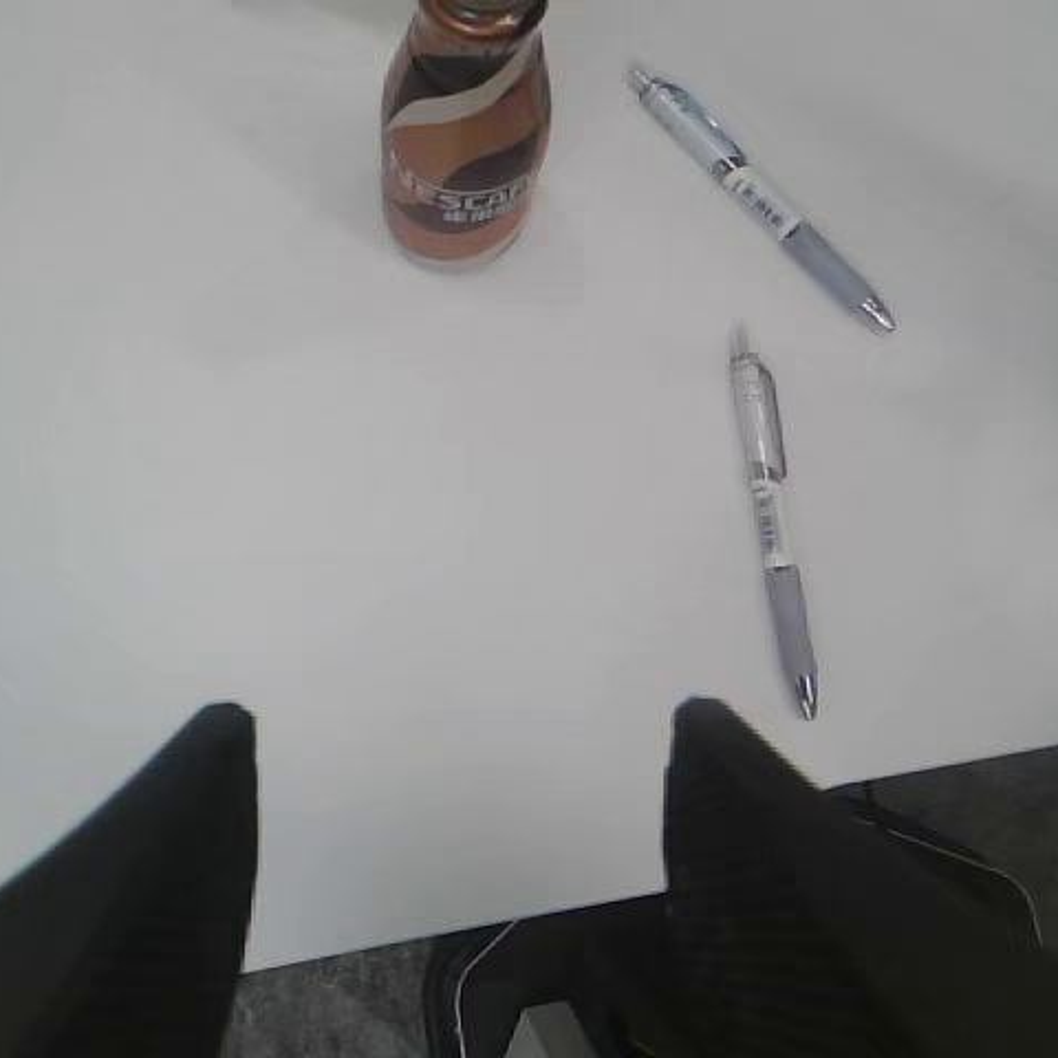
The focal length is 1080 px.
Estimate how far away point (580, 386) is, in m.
0.42
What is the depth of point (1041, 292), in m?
0.44
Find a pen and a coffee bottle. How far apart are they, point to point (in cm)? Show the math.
Pen: at (691, 122), depth ≈ 44.1 cm
Coffee bottle: at (466, 87), depth ≈ 31.9 cm
Offset in the image plane ≈ 9.8 cm
Depth offset = 44.1 − 31.9 = 12.2 cm
Total distance = √(offset in the image plane² + depth offset²) = √(9.8² + 12.2²) = 15.6 cm
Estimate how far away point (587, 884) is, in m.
0.38
